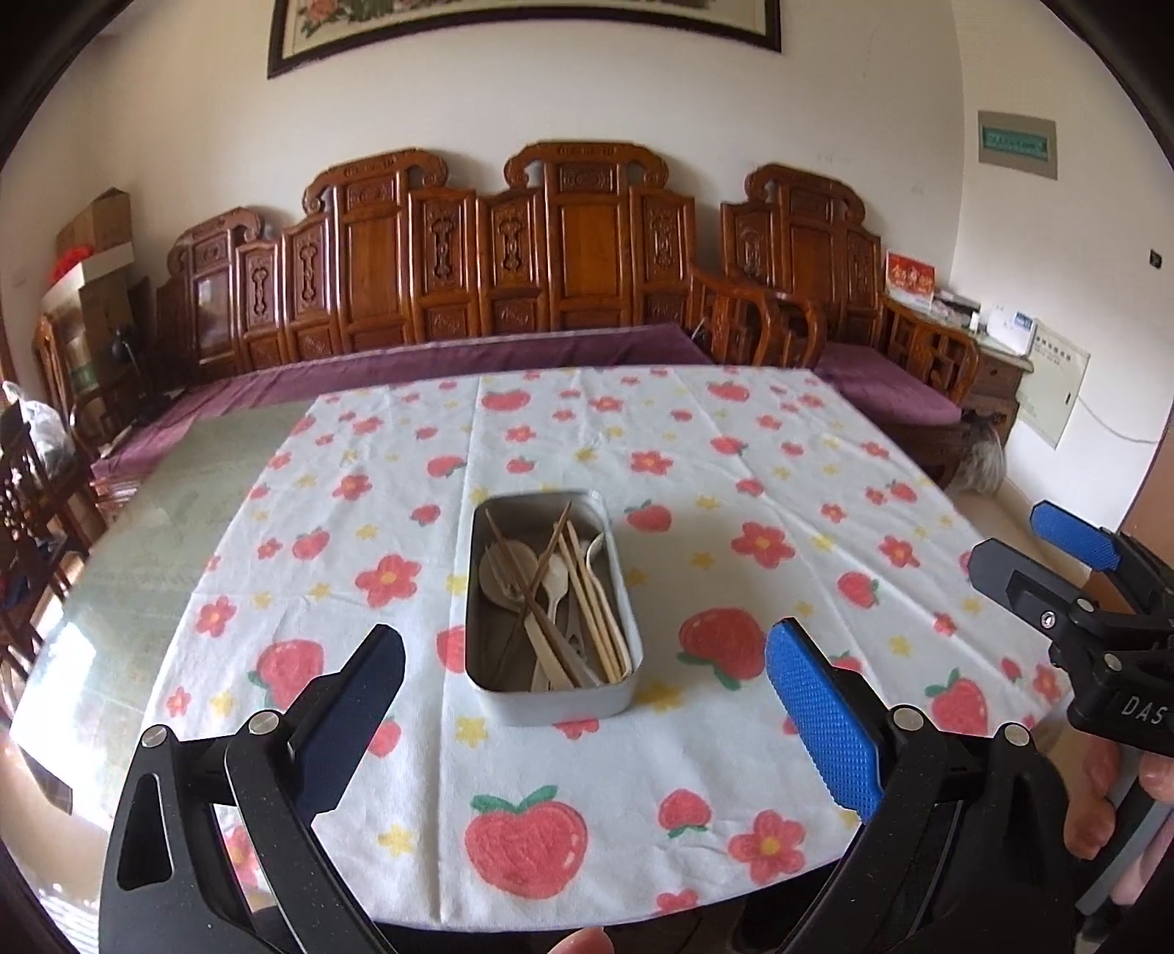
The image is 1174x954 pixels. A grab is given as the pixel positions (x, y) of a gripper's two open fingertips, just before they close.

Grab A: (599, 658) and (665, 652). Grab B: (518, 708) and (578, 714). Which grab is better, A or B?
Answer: A

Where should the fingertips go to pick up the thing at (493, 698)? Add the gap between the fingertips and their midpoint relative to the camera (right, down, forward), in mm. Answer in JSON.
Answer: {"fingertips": [[547, 747], [554, 678]], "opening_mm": 54, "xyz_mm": [-24, 144, 282]}

